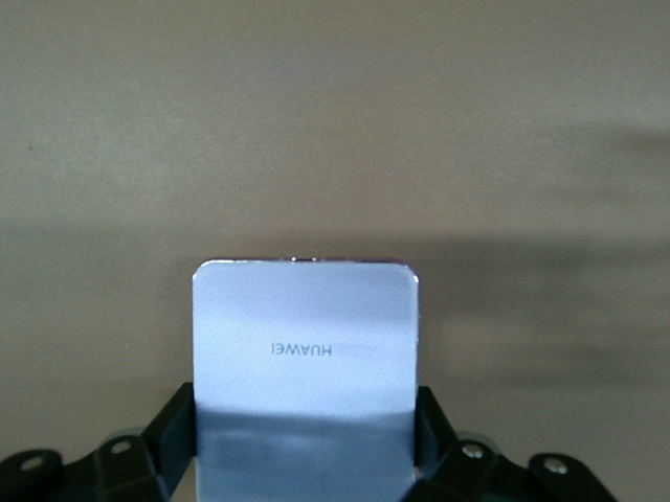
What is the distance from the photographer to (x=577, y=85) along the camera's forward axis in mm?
154

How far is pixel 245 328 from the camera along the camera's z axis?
0.13 meters

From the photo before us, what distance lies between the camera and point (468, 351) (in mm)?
165

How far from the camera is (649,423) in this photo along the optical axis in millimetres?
171

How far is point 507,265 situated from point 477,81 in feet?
0.24

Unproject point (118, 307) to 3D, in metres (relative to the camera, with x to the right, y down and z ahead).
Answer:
(-0.086, 0.022, 0.158)

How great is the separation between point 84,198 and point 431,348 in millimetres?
147

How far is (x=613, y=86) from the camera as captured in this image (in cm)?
15.4

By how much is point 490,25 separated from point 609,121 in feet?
0.20

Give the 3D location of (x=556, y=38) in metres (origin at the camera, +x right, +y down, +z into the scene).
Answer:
(0.083, -0.081, 0.152)

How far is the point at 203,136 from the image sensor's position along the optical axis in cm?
15.2

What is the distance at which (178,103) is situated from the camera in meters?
0.15

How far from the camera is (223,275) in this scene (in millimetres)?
131

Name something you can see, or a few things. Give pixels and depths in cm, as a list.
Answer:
- phone (305, 366): 13.1 cm

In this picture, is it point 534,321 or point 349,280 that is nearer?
point 349,280

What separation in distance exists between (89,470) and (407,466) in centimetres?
9.3

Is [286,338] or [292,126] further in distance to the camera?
[292,126]
